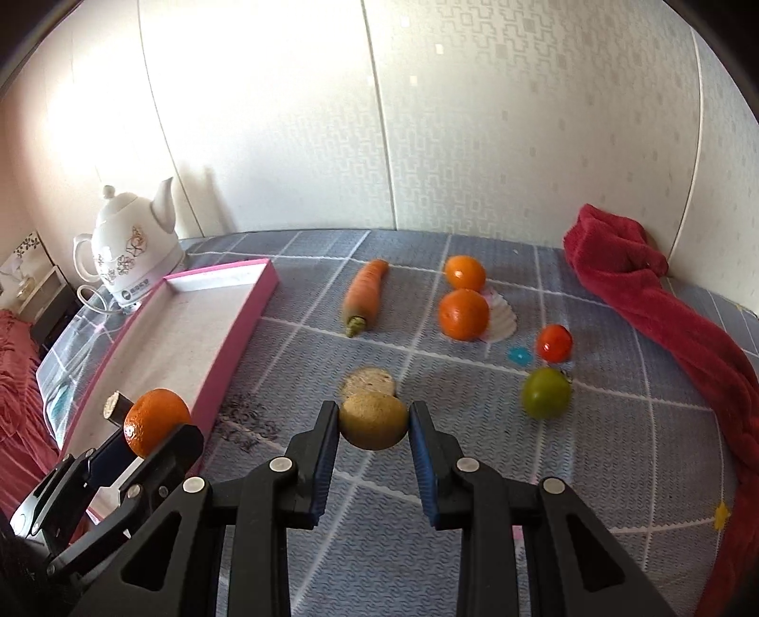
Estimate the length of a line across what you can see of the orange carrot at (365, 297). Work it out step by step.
True size ≈ 3.0 cm
Endpoints: (346, 293), (381, 301)
Size in the image = √((381 - 346)² + (301 - 293)²) = 36 px
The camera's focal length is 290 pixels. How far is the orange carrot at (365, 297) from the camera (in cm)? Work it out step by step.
Distance = focal length · true size / size in the image = 290 · 3.0 / 36 = 24.2 cm
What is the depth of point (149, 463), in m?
0.085
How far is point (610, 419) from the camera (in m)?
0.152
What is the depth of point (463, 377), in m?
0.200
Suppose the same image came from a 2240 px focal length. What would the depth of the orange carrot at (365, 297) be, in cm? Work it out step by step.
Distance = focal length · true size / size in the image = 2240 · 3.0 / 36 = 186.7 cm
